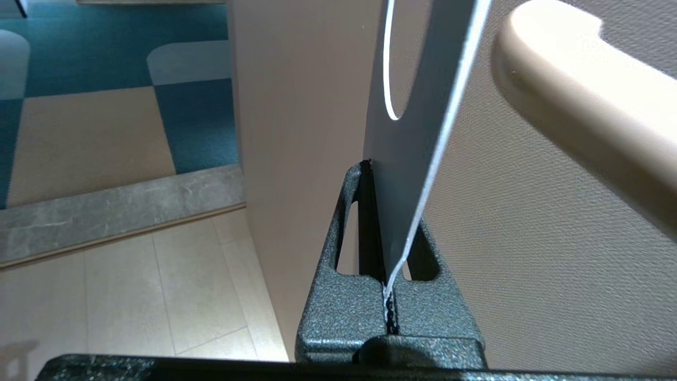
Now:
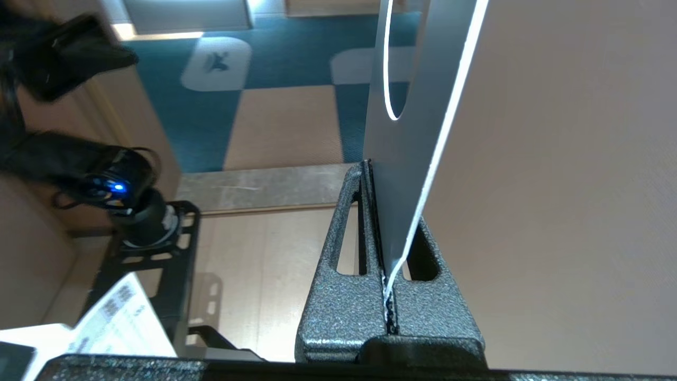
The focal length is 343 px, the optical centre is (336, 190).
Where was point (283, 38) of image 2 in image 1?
[77, 30]
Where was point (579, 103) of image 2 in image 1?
[344, 118]
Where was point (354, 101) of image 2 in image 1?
[181, 103]
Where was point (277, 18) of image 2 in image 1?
[65, 5]
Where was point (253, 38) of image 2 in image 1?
[30, 30]
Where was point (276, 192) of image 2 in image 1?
[93, 222]
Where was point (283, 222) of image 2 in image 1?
[108, 256]
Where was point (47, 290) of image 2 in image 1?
out of view
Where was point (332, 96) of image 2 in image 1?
[154, 99]
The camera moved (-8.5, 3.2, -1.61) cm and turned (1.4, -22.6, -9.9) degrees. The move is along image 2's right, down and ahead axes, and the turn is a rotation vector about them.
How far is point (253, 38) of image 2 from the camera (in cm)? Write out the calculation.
Match in image 1: (30, 30)
Lens distortion: small
Corrected for the turn = (30, 30) rotated by (-1.4, 22.6, 9.9) degrees = (241, 41)
Parallax in x = 241 - 253 = -12 px
Pixels from centre = 241 - 336 = -95 px
Depth = (focal length · move right - pixels from centre · move ahead) / parallax = (343 · (-8.5) - (-95) · (-1.61)) / (-12) = (-2915.5 - 152.95) / (-12) = -3068.45 / (-12) = 255.7 cm
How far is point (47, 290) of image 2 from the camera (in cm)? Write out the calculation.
Match in image 1: out of view, so can't triangulate
Depth ≈ 101.1 cm
